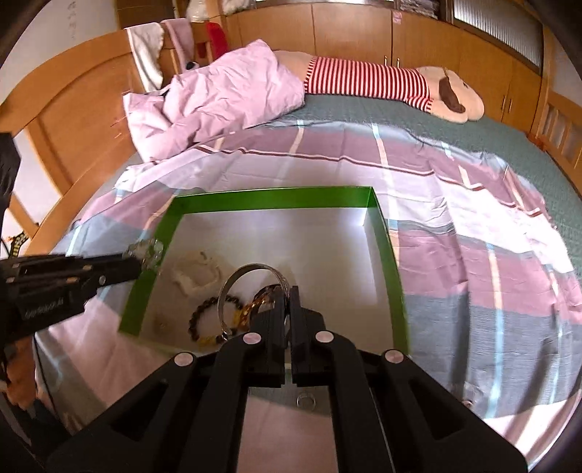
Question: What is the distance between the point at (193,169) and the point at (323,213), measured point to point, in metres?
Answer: 0.328 meters

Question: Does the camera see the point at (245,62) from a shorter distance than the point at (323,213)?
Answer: No

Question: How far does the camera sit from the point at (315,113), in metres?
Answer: 0.624 meters

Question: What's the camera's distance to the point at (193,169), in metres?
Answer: 0.457 meters

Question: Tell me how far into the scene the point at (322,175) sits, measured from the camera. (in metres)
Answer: 0.403 meters

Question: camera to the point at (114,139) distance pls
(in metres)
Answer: 0.461 meters

